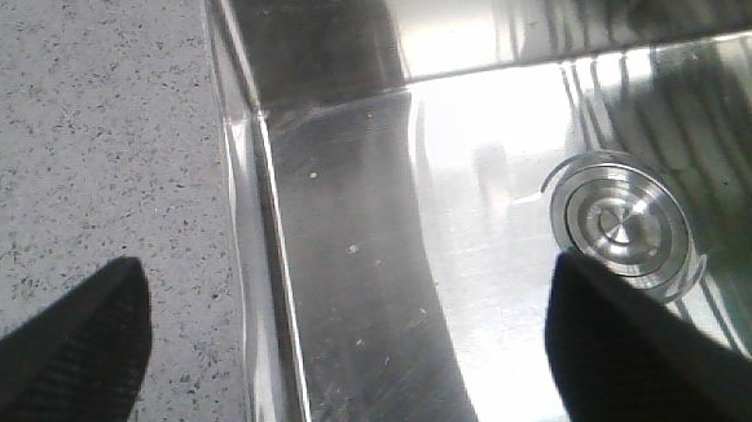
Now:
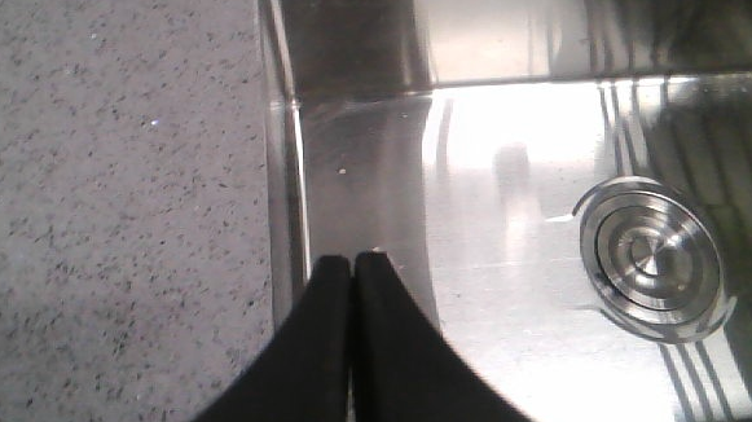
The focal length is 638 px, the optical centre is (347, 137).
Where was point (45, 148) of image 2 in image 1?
[5, 168]
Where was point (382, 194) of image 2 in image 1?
[355, 191]
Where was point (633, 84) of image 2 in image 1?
[592, 61]
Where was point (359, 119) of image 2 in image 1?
[327, 121]
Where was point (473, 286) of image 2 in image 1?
[451, 272]
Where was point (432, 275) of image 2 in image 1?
[411, 264]
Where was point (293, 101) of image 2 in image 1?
[258, 112]
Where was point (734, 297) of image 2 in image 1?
[704, 255]
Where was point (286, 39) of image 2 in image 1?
[245, 48]
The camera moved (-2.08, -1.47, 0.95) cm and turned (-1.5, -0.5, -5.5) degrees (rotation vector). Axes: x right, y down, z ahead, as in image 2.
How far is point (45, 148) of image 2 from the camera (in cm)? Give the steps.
In image 1: (5, 168)
Lens distortion: small
Corrected for the turn = (5, 168) rotated by (1.5, 0.5, 5.5) degrees = (12, 119)
Disparity in x = 12 - 45 = -33 px
Pixels from centre = 12 - 347 = -335 px
Depth = (focal length * move right - pixels from centre * move ahead) / disparity = (638 * (-2.08) - (-335) * 0.95) / (-33) = (-1327.04 - (-318.25)) / (-33) = -1008.79 / (-33) = 30.6 cm
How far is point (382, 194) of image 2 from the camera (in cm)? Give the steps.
In image 1: (355, 191)
Lens distortion: small
Corrected for the turn = (355, 191) rotated by (1.5, 0.5, 5.5) degrees = (356, 175)
Disparity in x = 356 - 382 = -26 px
Pixels from centre = 356 - 347 = 9 px
Depth = (focal length * move right - pixels from centre * move ahead) / disparity = (638 * (-2.08) - 9 * 0.95) / (-26) = (-1327.04 - 8.55) / (-26) = -1335.59 / (-26) = 51.4 cm
